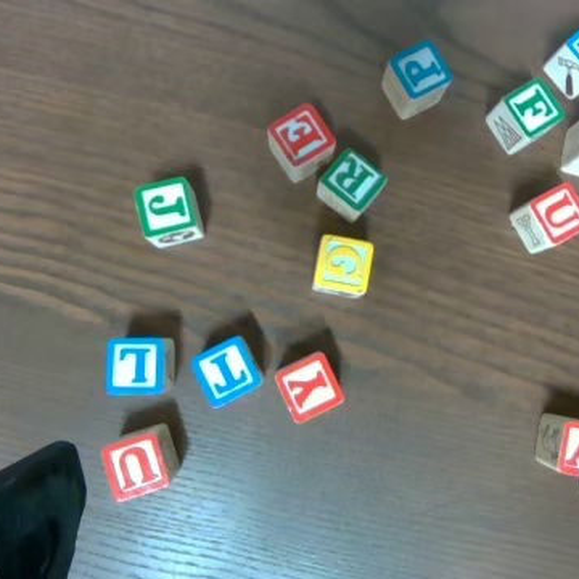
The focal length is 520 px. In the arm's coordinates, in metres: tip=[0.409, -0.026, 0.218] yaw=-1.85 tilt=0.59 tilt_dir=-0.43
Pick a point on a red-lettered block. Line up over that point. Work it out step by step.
Red-lettered block: at (309, 385)
Going straight down, the gripper lands at: (290, 394)
Error right in the image ≈ 0.011 m
Error up in the image ≈ 0.006 m
Image right, in the arm's axes = (cos(yaw), sin(yaw)) = (cos(-1.85), sin(-1.85)) = (-0.276, -0.961)
Image up, in the arm's axes = (-sin(yaw), cos(yaw)) = (0.961, -0.276)
Move = error right · image right + error up · image up = 0.011 · (-0.276, -0.961) + 0.006 · (0.961, -0.276) = (0.003, -0.012) m
New position = tip + move = (0.409, -0.026) + (0.003, -0.012) = (0.412, -0.038) m
Distance to move = √(0.003² + (-0.012)²) = 0.012 m
Lined up before moving (within 0.02 m)? 0.012 < 0.02, so yes
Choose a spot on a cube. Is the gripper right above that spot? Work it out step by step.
Cube: at (526, 113)
Going straight down, the gripper lands at: (290, 394)
Error right in the image ≈ 0.138 m
Error up in the image ≈ 0.165 m
Image right, in the arm's axes = (cos(yaw), sin(yaw)) = (cos(-1.85), sin(-1.85)) = (-0.276, -0.961)
Image up, in the arm's axes = (-sin(yaw), cos(yaw)) = (0.961, -0.276)
Move = error right · image right + error up · image up = 0.138 · (-0.276, -0.961) + 0.165 · (0.961, -0.276) = (0.120, -0.178) m
New position = tip + move = (0.409, -0.026) + (0.120, -0.178) = (0.529, -0.204) m
Distance to move = √(0.120² + (-0.178)²) = 0.215 m
Lined up (within 0.02 m)? 0.215 ≥ 0.02, so no
